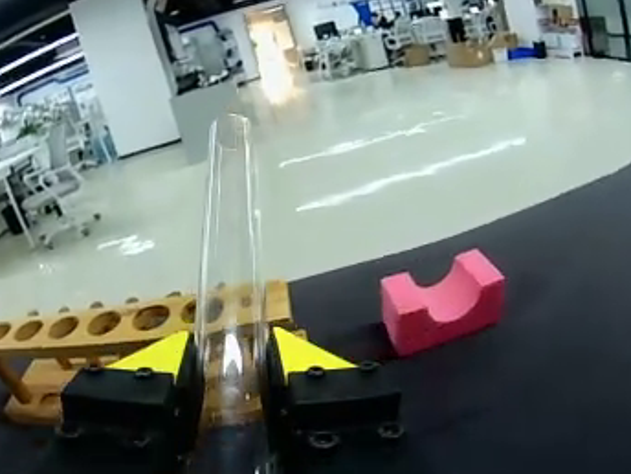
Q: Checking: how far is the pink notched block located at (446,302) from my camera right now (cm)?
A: 25.6 cm
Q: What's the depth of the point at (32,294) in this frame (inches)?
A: 77.2 in
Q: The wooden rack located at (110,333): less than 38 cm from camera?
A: Yes
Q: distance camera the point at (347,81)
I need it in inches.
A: 215.6 in
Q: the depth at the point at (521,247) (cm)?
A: 31.9 cm
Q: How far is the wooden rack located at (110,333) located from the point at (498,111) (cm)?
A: 392.4 cm
